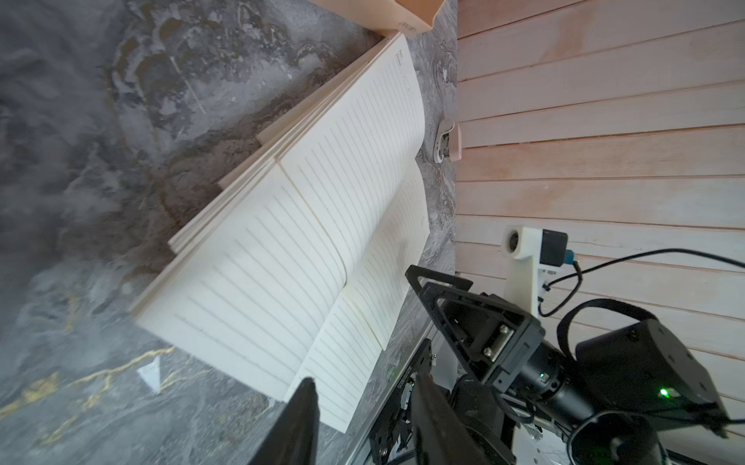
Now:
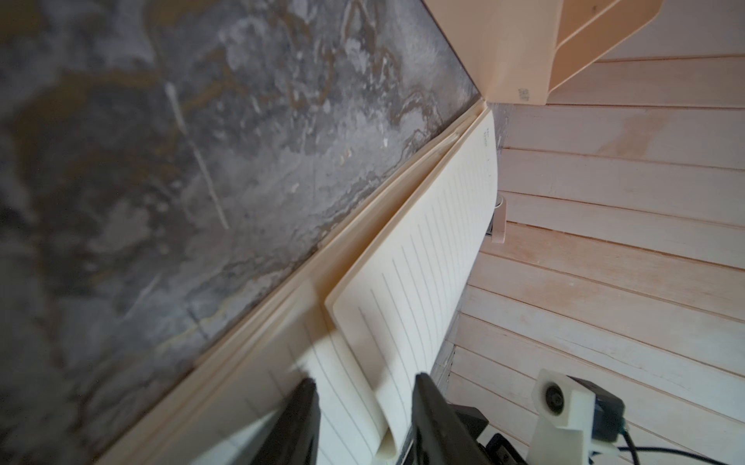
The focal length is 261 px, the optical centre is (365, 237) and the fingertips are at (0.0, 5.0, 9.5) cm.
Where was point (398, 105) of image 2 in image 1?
[293, 53]
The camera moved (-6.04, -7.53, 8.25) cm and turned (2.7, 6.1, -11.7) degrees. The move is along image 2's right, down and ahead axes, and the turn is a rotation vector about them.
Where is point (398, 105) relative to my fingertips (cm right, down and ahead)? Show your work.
Same point in image 1: (293, 53)
Lens distortion: small
Without the rotation = (293, 53) rotated by (-2.7, -6.1, 11.7) degrees = (303, 53)
Disparity in x = 303 - 398 = -95 px
Pixels from centre = 303 - 365 = -62 px
Depth = (focal length · move right - pixels from centre · move ahead) / disparity = (261 · (-6.04) - (-62) · 8.25) / (-95) = (-1576.44 - (-511.5)) / (-95) = -1064.94 / (-95) = 11.2 cm
Right of the camera ≈ 1.4 cm
Down from the camera ≈ -5.4 cm
Offset = (right, down, depth) - fingertips = (1.4, -5.4, 11.2) - (0.0, 5.0, 9.5) = (1.4, -10.4, 1.7) cm
If I closed now, would that point be between the fingertips? no
